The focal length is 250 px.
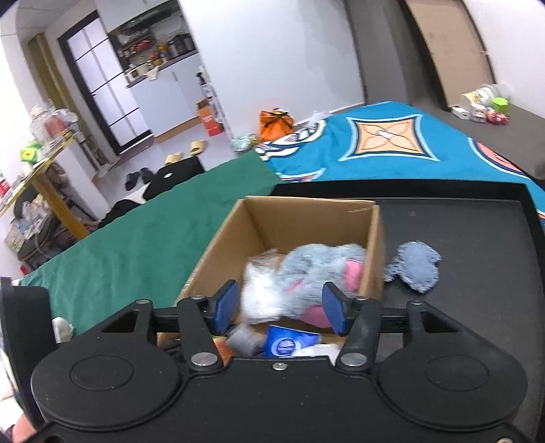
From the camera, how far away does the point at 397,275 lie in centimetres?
24.0

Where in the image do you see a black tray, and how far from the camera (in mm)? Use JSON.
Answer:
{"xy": [460, 239], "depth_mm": 246}

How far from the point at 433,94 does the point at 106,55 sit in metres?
3.002

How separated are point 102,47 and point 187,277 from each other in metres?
2.995

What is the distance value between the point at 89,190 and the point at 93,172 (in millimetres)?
1242

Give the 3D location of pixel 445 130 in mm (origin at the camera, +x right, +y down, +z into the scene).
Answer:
(327, -185, 401)

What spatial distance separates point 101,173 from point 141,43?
149.5cm

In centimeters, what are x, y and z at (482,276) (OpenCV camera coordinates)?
(21.9, 5.7, 20.6)

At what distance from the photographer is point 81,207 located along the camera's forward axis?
4.137 feet

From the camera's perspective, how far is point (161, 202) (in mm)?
521

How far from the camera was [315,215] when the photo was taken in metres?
0.247

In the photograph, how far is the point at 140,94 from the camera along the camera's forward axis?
74.76 inches

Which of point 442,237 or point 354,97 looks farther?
point 354,97

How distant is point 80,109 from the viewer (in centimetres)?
200.0

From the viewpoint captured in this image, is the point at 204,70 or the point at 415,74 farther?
the point at 204,70

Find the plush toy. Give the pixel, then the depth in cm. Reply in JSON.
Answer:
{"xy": [317, 269], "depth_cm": 19.7}

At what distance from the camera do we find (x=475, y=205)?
0.264 m

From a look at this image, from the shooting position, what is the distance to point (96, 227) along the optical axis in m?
1.299

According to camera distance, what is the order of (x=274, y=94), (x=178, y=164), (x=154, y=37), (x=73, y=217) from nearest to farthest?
(x=73, y=217) < (x=178, y=164) < (x=274, y=94) < (x=154, y=37)
